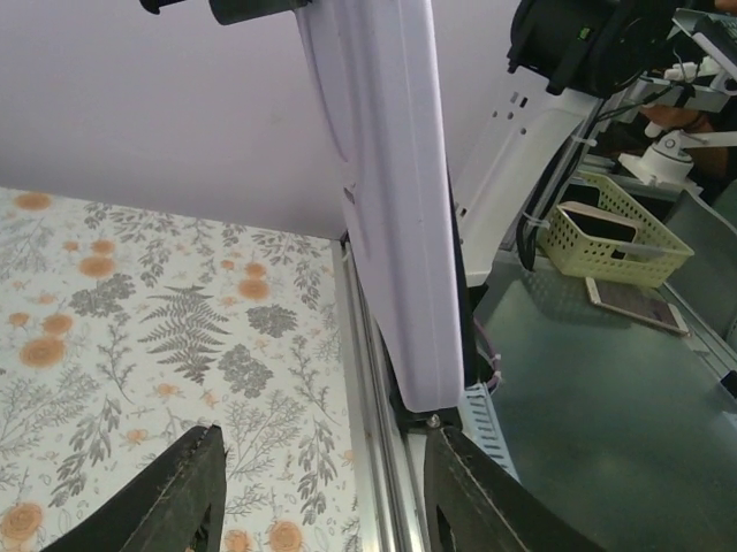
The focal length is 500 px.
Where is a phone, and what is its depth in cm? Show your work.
Location: (622, 298)
Endpoints: (586, 285), (682, 319)
Size in pixels = √((682 − 586)² + (319 − 285)²) = 102 px
Physical size ≈ 15.7 cm
Distance from the camera = focal length × physical size ÷ size in pixels = 500 × 15.7 ÷ 102 = 77.0 cm
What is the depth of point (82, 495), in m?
0.40
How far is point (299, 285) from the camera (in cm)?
67.5
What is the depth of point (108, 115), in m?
0.71
